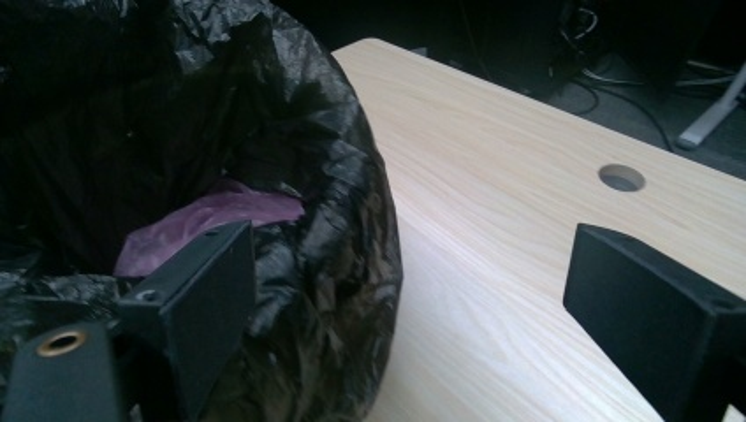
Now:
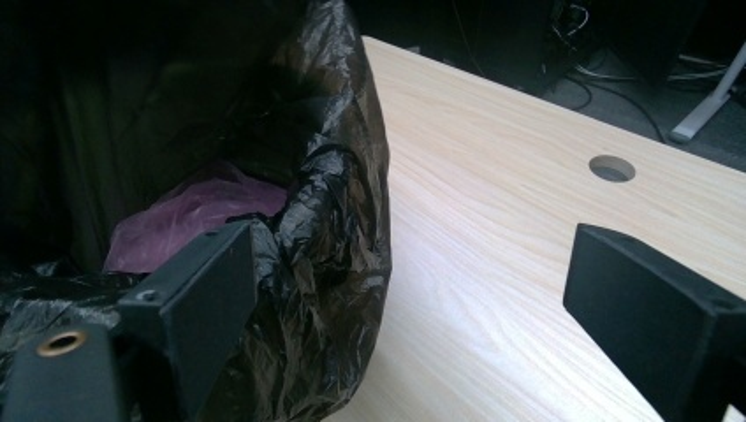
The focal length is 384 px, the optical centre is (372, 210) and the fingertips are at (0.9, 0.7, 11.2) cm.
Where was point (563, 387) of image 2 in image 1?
[571, 399]
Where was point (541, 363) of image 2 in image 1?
[549, 374]
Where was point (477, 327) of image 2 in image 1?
[486, 337]
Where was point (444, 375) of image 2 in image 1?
[453, 385]
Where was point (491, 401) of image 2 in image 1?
[500, 412]
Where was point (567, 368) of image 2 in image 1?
[575, 380]
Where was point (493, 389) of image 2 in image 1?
[501, 400]
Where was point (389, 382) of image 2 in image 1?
[400, 392]
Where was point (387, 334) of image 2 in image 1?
[398, 343]
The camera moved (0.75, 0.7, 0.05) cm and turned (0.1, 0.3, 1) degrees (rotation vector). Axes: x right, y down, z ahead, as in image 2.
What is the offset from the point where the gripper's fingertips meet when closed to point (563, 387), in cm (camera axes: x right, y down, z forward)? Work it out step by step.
Same point in image 1: (571, 399)
Lens distortion: small
Without the rotation = (571, 399) rotated by (-0.1, -0.3, -1) degrees = (572, 396)
Parallax in x = 572 - 563 = 9 px, too small to triangulate
Depth by eye ≈ 29.0 cm
Right of the camera ≈ 14.6 cm
Down from the camera ≈ 13.5 cm
Offset = (right, down, depth) - fingertips = (14.6, 13.5, 29.0) - (0.9, 0.7, 11.2) = (13.7, 12.8, 17.8) cm
Between the fingers? no
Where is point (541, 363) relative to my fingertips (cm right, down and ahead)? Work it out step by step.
Same point in image 1: (549, 374)
Lens distortion: small
Without the rotation = (549, 374) rotated by (-0.1, -0.3, -1) degrees = (550, 371)
Parallax in x = 550 - 541 = 9 px, too small to triangulate
Depth by eye ≈ 30.4 cm
Right of the camera = (x - centre x) × depth / focal length = (541 - 372) × 30.4 / 384 = 13.4 cm
Down from the camera = (y - centre y) × depth / focal length = (363 - 210) × 30.4 / 384 = 12.1 cm
Offset = (right, down, depth) - fingertips = (13.4, 12.1, 30.4) - (0.9, 0.7, 11.2) = (12.5, 11.4, 19.2) cm
Between the fingers? no
